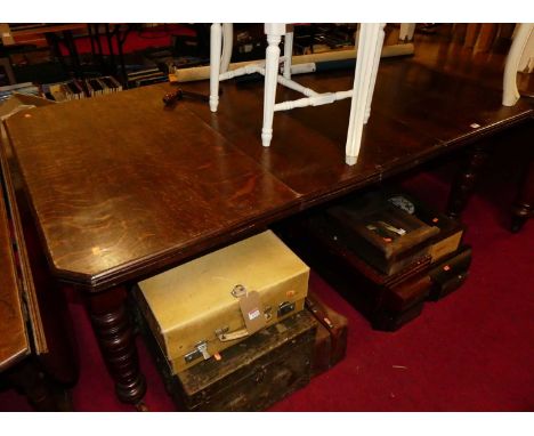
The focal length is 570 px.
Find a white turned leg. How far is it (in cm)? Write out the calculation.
Position in the image: (362, 86)
Opposite edges: (349, 164), (371, 23)
Size in pixels = sqrt((371 - 349)^2 + (164 - 23)^2) = 143 px
Physical size: about 41.3 cm
Depth = focal length * physical size / size in pixels = 570 * 41.3 / 143 = 164.6 cm
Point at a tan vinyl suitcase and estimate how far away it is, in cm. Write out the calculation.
Position in the image: (221, 297)
Opposite edges: (153, 329), (301, 263)
Size in pixels = sqrt((301 - 153)^2 + (329 - 263)^2) = 162 px
Physical size: about 46.3 cm
Depth = focal length * physical size / size in pixels = 570 * 46.3 / 162 = 162.9 cm
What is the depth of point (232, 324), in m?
1.642
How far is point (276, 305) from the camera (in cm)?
170.3
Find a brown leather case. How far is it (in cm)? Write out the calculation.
Position in the image: (242, 368)
Opposite edges: (164, 381), (310, 356)
Size in pixels = sqrt((310 - 164)^2 + (381 - 356)^2) = 148 px
Physical size: about 43.9 cm
Depth = focal length * physical size / size in pixels = 570 * 43.9 / 148 = 169.1 cm
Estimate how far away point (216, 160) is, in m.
1.739
